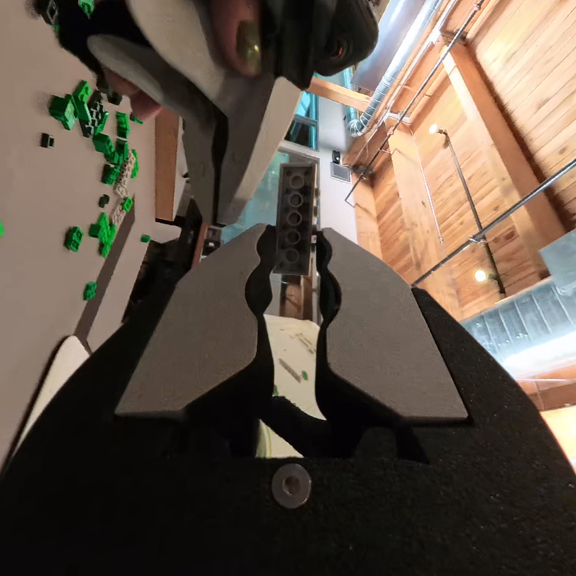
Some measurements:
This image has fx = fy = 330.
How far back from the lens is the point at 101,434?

0.063 metres

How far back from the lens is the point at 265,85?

0.108 metres

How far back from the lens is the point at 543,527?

0.051 metres

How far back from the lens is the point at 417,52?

4.037 metres

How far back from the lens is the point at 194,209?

2.062 metres

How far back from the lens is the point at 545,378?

2.514 metres

